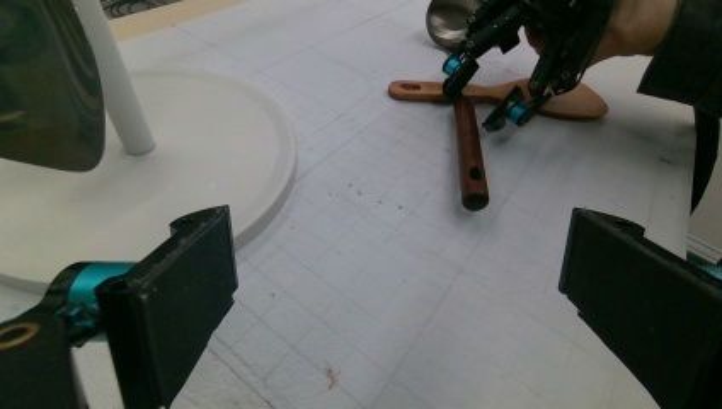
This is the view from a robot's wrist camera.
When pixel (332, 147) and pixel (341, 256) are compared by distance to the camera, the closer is pixel (341, 256).
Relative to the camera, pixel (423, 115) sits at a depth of 13 inches.
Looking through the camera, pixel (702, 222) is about 45 inches away.
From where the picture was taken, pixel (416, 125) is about 13 inches away.
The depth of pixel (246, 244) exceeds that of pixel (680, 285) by 6 inches.
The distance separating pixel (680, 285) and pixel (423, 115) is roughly 11 inches.
